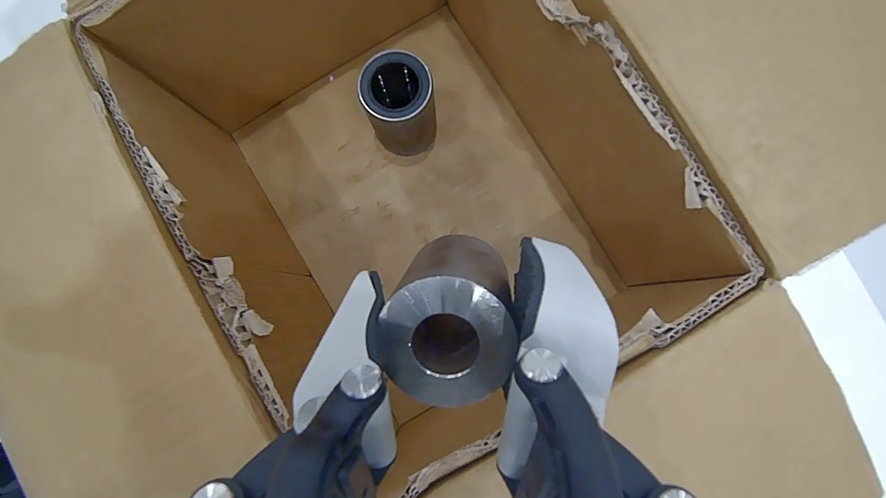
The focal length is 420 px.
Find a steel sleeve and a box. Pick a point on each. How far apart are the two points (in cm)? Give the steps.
Steel sleeve: at (449, 341), depth ≈ 10.6 cm
Box: at (683, 26), depth ≈ 18.0 cm
Difference in the image plane ≈ 16.7 cm
Depth difference = 18.0 - 10.6 = 7.4 cm
Total distance = √(difference in the image plane² + depth difference²) = √(16.7² + 7.4²) = 18.3 cm
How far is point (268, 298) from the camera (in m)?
0.238
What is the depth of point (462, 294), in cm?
9.7
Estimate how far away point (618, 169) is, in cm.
24.8
